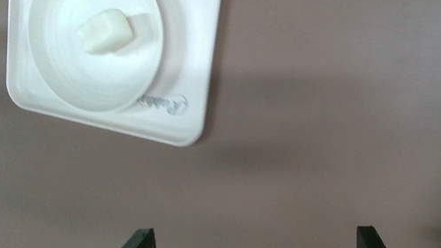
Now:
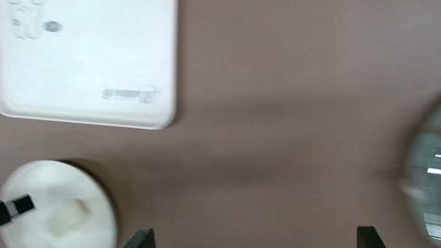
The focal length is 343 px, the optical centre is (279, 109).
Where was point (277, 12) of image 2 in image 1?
[338, 31]
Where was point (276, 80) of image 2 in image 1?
[326, 109]
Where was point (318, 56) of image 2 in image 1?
[380, 88]
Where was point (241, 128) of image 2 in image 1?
[278, 158]
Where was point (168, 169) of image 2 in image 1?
[190, 191]
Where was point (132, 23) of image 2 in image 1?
[168, 23]
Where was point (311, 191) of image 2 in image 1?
[350, 239]
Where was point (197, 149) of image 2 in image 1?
[224, 173]
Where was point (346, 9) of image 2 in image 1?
[422, 37]
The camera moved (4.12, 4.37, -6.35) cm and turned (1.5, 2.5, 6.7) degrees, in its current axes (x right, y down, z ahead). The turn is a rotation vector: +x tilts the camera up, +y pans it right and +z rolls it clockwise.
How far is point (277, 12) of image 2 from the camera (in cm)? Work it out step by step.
Match in image 1: (338, 31)
Lens distortion: small
With the camera's turn undone = (338, 31) rotated by (-1.5, -2.5, -6.7) degrees = (314, 35)
Parallax in x = 314 - 277 = 37 px
Pixels from centre = 314 - 279 = 35 px
Depth = (focal length * move right - pixels from centre * move ahead) / parallax = (343 * 4.12 - 35 * (-6.35)) / 37 = (1413.16 - (-222.25)) / 37 = 1635.41 / 37 = 44.2 cm
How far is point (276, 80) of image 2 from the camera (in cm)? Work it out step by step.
Match in image 1: (326, 109)
Lens distortion: small
With the camera's turn undone = (326, 109) rotated by (-1.5, -2.5, -6.7) degrees = (311, 113)
Parallax in x = 311 - 276 = 35 px
Pixels from centre = 311 - 279 = 32 px
Depth = (focal length * move right - pixels from centre * move ahead) / parallax = (343 * 4.12 - 32 * (-6.35)) / 35 = (1413.16 - (-203.2)) / 35 = 1616.36 / 35 = 46.2 cm
